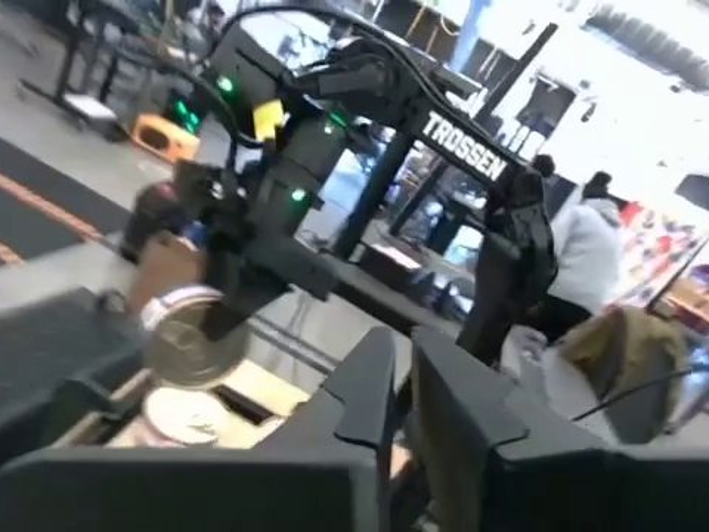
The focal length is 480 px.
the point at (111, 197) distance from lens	287.3 cm.
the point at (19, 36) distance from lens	451.5 cm.
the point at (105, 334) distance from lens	105.9 cm.
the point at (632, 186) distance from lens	385.6 cm.
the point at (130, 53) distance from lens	394.8 cm.
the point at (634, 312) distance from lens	144.3 cm.
